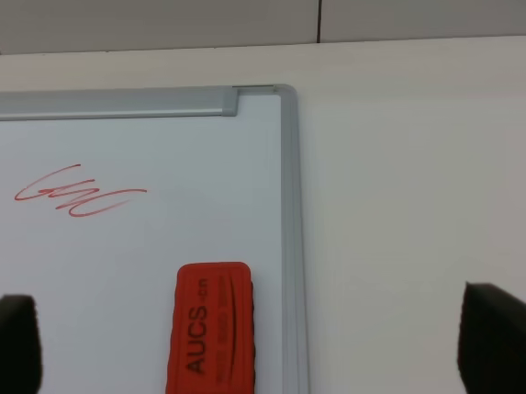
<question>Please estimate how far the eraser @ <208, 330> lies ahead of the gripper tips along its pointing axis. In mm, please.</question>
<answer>207 mm</answer>
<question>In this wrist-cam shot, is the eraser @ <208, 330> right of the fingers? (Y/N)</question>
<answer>N</answer>
